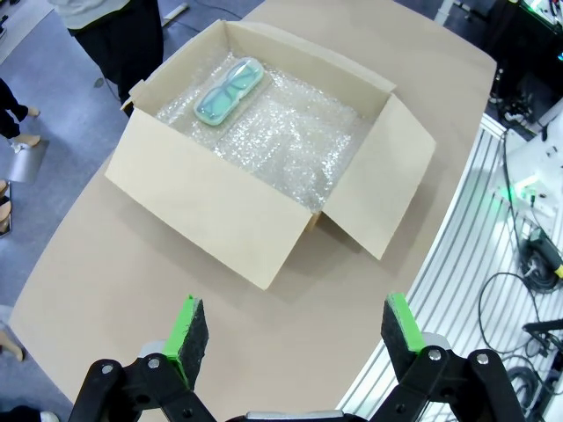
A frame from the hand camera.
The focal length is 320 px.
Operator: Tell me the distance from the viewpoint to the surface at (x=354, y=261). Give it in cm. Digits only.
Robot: 50.5
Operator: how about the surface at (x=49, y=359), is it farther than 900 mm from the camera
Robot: nope
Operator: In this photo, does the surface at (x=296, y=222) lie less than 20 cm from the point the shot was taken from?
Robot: nope
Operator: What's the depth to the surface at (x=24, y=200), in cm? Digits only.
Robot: 144.5
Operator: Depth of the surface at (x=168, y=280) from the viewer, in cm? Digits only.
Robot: 49.4
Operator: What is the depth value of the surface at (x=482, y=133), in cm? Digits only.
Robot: 75.1
